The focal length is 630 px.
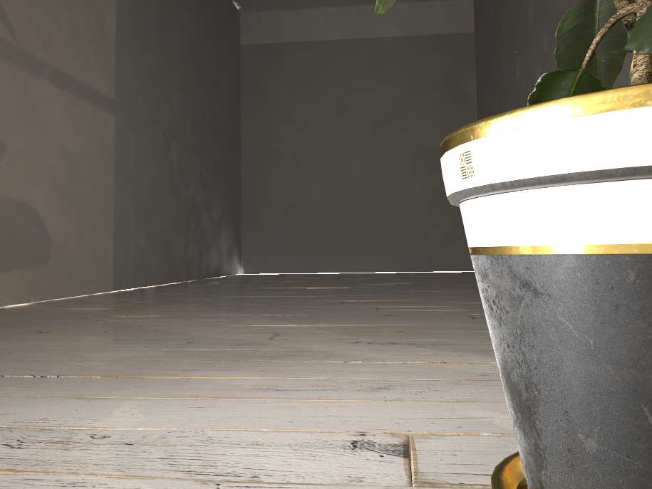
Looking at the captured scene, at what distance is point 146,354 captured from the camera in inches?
53.0

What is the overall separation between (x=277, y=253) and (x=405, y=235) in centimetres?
142

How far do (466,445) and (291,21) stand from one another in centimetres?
694

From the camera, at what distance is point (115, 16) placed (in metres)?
3.84

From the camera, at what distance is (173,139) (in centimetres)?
488

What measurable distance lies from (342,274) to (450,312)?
13.7 ft

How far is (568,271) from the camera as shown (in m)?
0.38

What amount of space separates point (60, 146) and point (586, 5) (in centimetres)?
304

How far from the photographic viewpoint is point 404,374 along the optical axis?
1.09 meters

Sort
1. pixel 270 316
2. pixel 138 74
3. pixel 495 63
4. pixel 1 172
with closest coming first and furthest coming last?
1. pixel 270 316
2. pixel 1 172
3. pixel 138 74
4. pixel 495 63

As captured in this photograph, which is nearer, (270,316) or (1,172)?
(270,316)

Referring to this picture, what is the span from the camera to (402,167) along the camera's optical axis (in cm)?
689

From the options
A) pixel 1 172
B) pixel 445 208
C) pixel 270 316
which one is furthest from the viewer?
pixel 445 208

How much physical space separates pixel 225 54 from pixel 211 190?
1569 mm

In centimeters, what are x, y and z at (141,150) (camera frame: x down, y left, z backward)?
(-64, 126, -424)

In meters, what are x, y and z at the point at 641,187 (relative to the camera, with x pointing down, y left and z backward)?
(-0.03, -0.17, -0.34)

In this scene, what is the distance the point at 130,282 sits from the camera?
4076 mm

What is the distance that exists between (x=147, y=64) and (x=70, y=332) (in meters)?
3.04

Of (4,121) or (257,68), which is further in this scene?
(257,68)

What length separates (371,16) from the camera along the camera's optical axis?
6943mm

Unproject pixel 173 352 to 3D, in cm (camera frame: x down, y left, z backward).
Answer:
(23, 33, -137)

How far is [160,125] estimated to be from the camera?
460cm

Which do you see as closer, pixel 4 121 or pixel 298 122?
pixel 4 121
